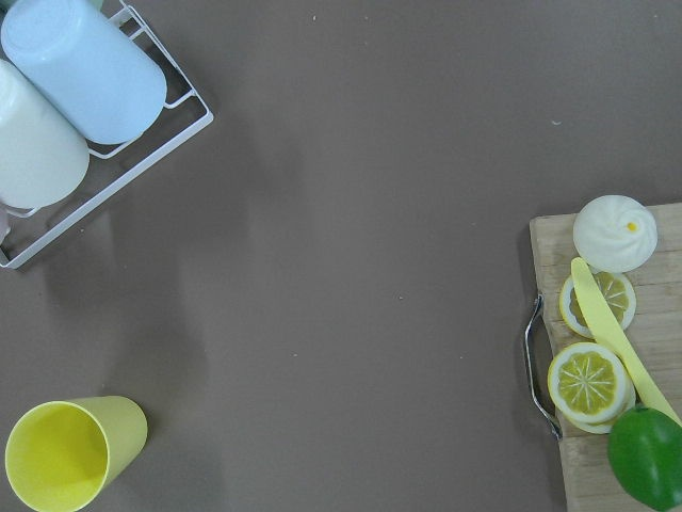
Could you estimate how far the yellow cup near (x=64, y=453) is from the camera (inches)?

Estimated at 15 inches.

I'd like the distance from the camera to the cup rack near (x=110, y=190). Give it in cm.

The cup rack near (x=110, y=190) sits about 43 centimetres away.

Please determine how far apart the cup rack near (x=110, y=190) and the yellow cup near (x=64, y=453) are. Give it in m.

They're about 0.22 metres apart.

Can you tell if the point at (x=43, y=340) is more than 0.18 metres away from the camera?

yep

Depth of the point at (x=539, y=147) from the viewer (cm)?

I'd say 42 centimetres.

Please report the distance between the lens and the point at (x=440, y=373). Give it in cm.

That's 40 centimetres.

